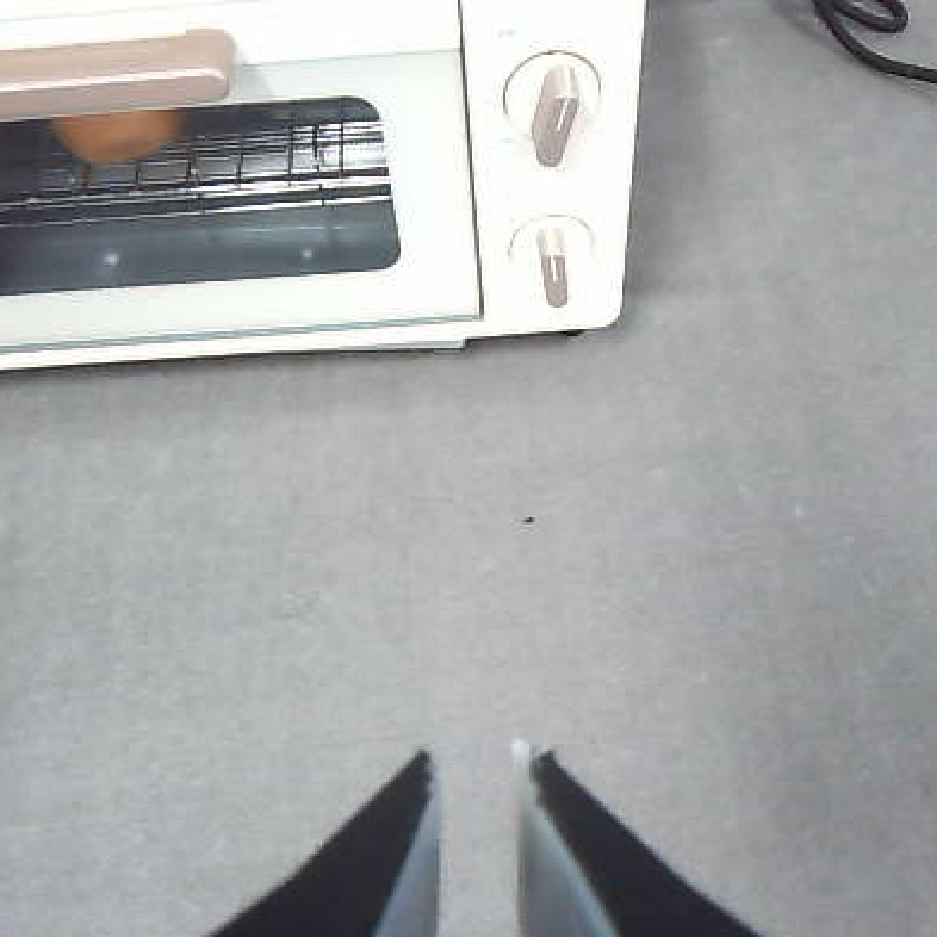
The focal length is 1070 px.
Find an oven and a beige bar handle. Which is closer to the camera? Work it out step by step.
Oven: pixel (165, 168), depth ≈ 42.8 cm
Beige bar handle: pixel (34, 79), depth ≈ 36.3 cm
Compare the depths: 36.3 < 42.8
Answer: beige bar handle
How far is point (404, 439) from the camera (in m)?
0.520
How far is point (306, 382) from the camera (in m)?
0.540
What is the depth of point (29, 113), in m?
0.370
